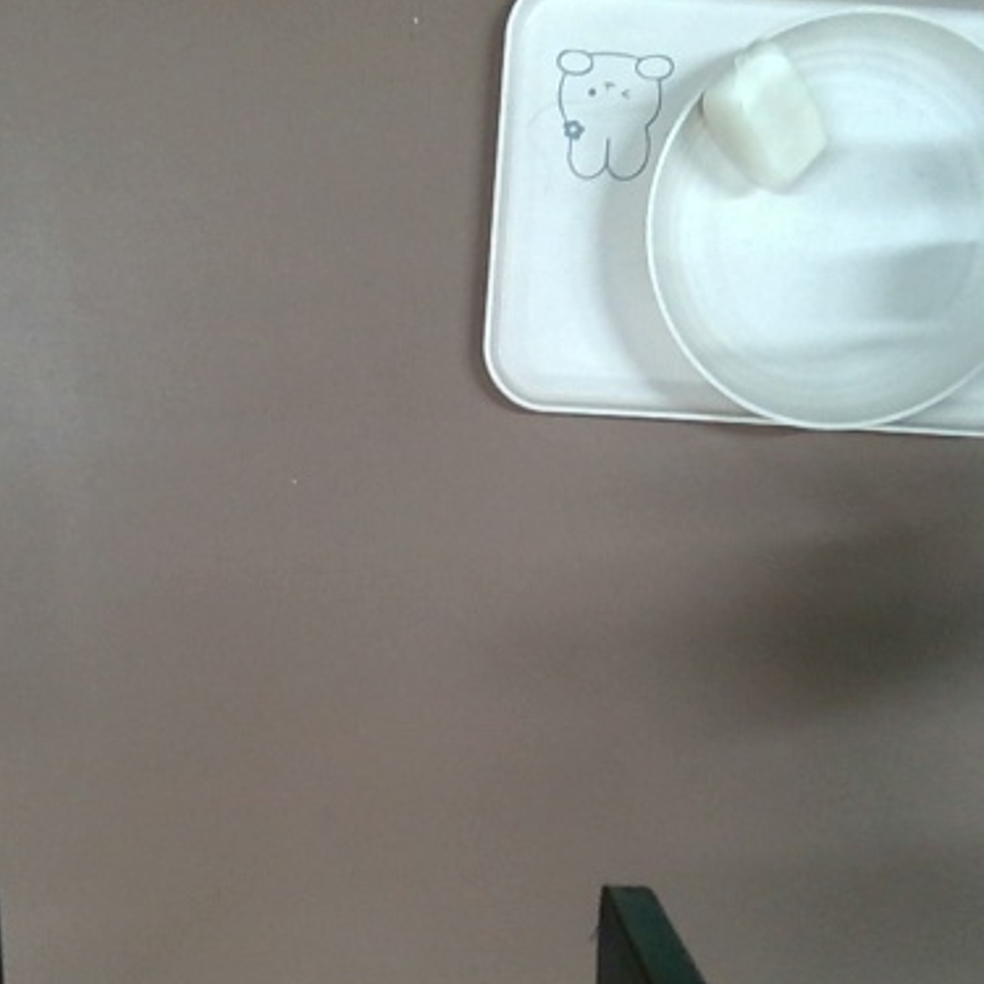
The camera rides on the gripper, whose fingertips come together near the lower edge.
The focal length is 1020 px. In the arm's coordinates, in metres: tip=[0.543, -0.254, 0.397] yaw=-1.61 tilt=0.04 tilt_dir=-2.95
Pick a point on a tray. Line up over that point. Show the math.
Tray: at (578, 342)
Spot straight below the gripper: (338, 584)
Gap right in the picture: about 0.131 m
Gap up in the picture: about 0.129 m
Picture right, in the arm's axes = (cos(yaw), sin(yaw)) = (cos(-1.61), sin(-1.61)) = (-0.039, -0.999)
Picture up, in the arm's axes = (-sin(yaw), cos(yaw)) = (0.999, -0.039)
Move = gap right * picture right + gap up * picture up = 0.131 * (-0.039, -0.999) + 0.129 * (0.999, -0.039) = (0.124, -0.136) m
New position = tip + move = (0.543, -0.254) + (0.124, -0.136) = (0.667, -0.390) m
Distance to move = sqrt(0.124^2 + (-0.136)^2) = 0.184 m
Lined up already (within 0.02 m)? 0.184 >= 0.02, so no
